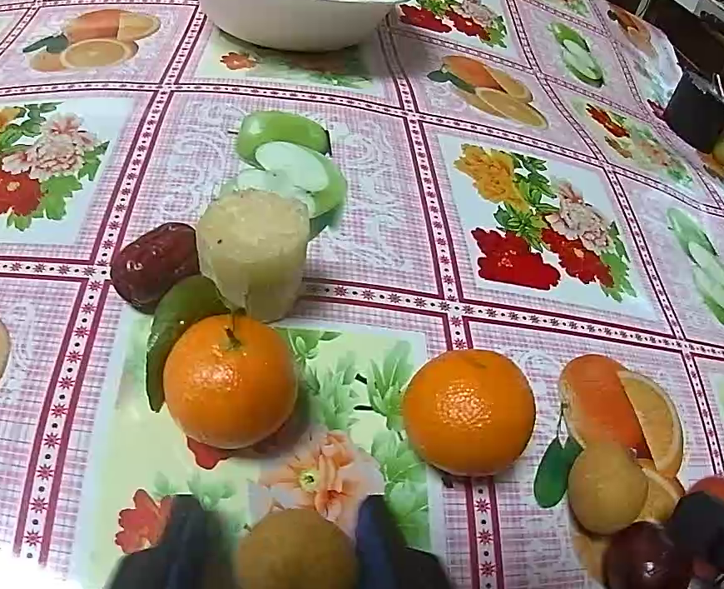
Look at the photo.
Measured from the camera, the brown round fruit seen at (298, 563) is 3.8in away.
The z-distance from the camera to the surface at (662, 557) is 4.6in.
The camera is separated from the worktop seen at (554, 348) by 7.3in.
Looking through the camera, the surface at (662, 150) is about 13.4in away.
In this image, the depth of the surface at (583, 370) is roughly 7.2in.
The 3D distance between the worktop seen at (554, 348) and the brown round fruit seen at (298, 563) comes to 5.0in.
Measured from the camera, the surface at (495, 584) is 4.9in away.
The surface at (532, 529) and the surface at (583, 370) sit about 2.7in from each other.
